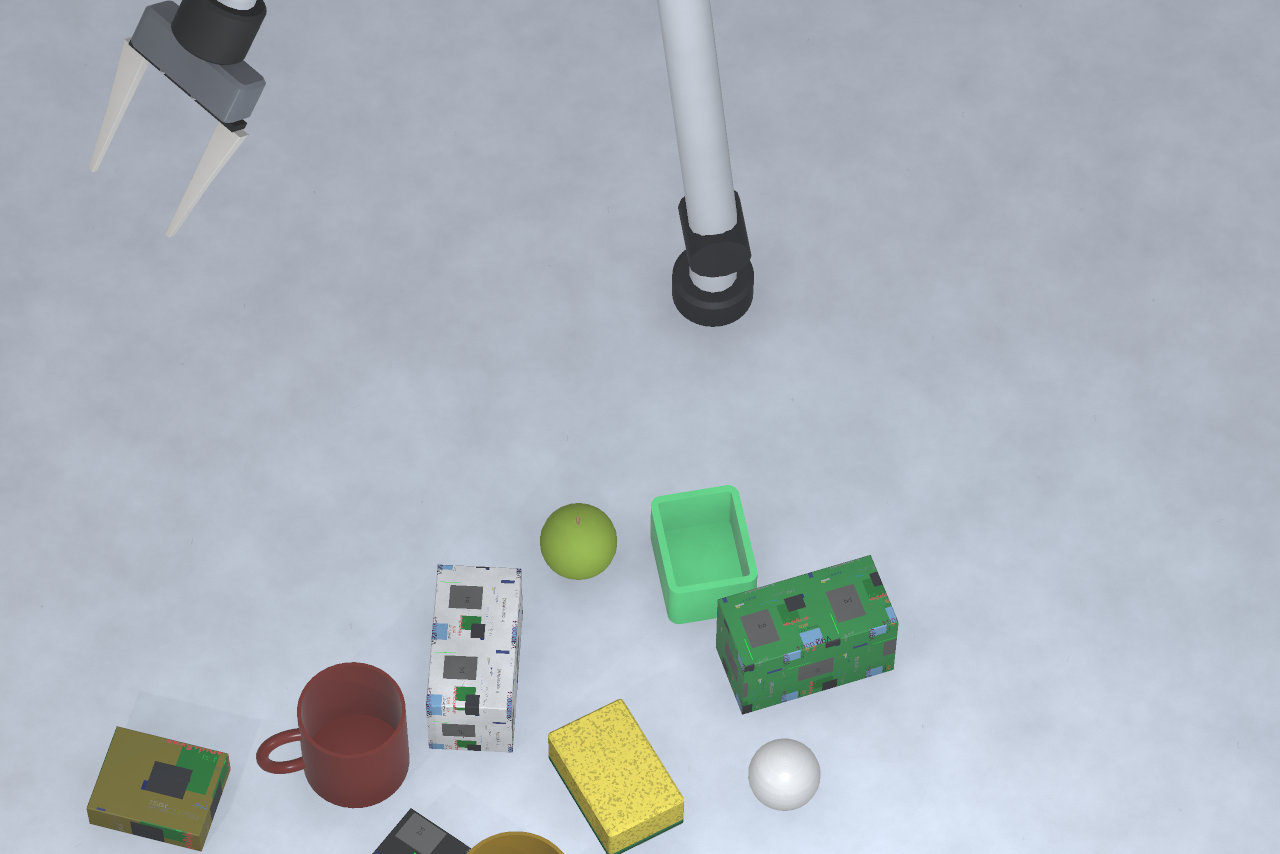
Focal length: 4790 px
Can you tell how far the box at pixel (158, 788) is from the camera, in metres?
3.74m
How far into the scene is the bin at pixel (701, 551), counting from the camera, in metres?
3.88m
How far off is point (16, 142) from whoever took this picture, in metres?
4.09m
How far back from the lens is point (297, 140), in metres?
4.09m
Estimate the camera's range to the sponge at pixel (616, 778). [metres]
3.73m
